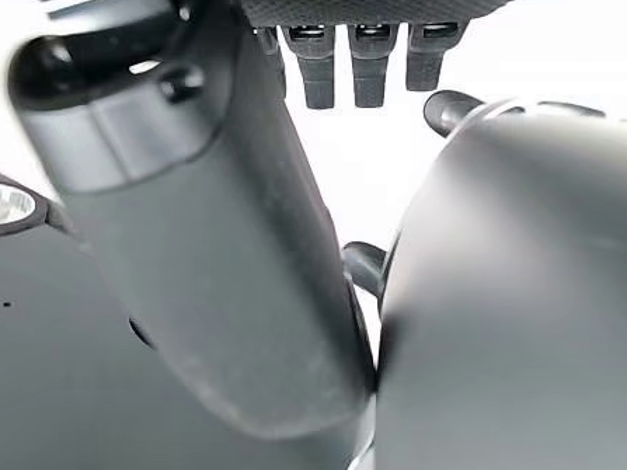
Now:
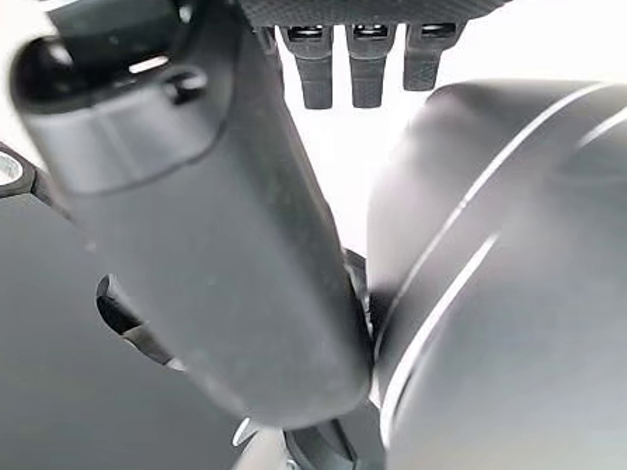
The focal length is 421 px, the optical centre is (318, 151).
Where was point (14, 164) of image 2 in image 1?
[26, 199]
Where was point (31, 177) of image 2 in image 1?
[44, 209]
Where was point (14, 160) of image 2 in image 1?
[26, 195]
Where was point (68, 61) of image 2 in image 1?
on the gripper
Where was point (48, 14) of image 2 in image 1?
on the gripper
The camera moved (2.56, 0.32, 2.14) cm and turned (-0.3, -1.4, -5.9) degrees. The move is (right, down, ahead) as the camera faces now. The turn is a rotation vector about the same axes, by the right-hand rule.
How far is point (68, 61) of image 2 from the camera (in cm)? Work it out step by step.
In image 1: it moves with the camera, so can't triangulate
Estimated depth ~ 6.4 cm
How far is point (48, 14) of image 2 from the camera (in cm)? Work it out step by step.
In image 1: it moves with the camera, so can't triangulate
Estimated depth ~ 5.9 cm
